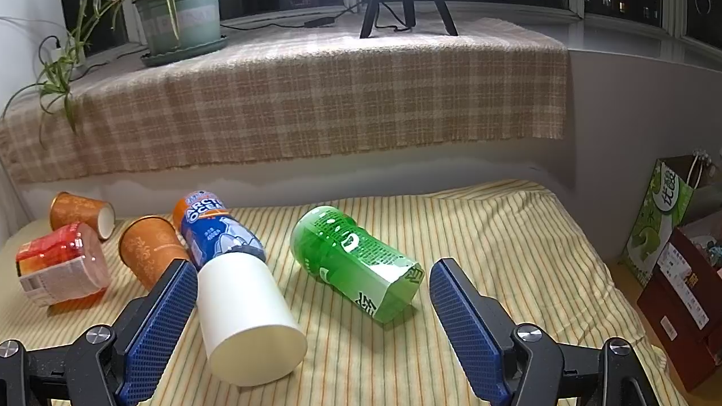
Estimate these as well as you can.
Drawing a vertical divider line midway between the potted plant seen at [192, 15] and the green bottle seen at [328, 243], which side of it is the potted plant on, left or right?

Left

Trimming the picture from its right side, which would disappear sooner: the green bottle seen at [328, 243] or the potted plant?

The green bottle

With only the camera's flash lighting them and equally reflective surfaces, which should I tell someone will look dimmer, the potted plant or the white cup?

The potted plant

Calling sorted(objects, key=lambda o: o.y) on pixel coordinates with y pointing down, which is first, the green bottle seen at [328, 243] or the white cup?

The green bottle

